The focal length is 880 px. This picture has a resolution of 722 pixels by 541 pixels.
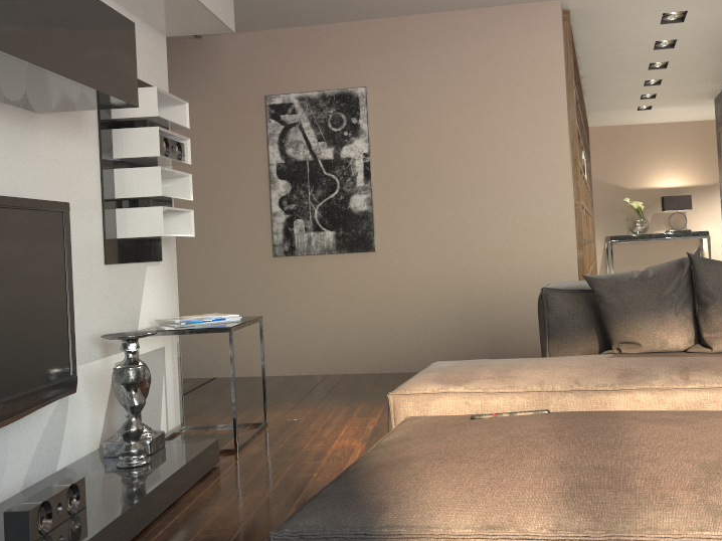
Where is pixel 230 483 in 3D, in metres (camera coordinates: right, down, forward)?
(-0.50, 0.82, 3.55)

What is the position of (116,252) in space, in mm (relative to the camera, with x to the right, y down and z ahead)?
(-1090, -83, 4090)

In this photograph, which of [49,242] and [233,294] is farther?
[233,294]

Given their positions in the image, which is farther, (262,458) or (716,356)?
(262,458)

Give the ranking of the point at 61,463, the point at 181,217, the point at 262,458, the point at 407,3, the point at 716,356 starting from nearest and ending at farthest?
1. the point at 716,356
2. the point at 61,463
3. the point at 262,458
4. the point at 181,217
5. the point at 407,3

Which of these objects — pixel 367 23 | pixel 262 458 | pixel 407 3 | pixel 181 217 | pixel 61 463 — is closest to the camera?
pixel 61 463

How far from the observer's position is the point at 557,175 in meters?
5.88

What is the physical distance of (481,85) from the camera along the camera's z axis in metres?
6.01

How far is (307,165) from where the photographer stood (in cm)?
635

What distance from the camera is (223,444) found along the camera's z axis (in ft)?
14.0

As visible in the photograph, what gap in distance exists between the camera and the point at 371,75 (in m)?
6.22

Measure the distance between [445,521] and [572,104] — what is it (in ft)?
16.3

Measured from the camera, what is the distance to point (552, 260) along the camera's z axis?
5918 millimetres

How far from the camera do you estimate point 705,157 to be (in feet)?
41.2

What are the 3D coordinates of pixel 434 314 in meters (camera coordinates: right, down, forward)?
(0.52, 0.30, 6.16)

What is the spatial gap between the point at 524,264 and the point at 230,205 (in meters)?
2.18

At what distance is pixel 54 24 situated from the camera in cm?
273

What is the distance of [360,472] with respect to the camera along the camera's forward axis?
196 centimetres

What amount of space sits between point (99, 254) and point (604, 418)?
254 cm

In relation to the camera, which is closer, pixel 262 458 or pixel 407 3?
pixel 262 458

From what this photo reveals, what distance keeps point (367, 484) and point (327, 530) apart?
8.4 inches

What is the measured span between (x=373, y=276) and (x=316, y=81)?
1.45 metres

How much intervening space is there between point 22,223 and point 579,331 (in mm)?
2107
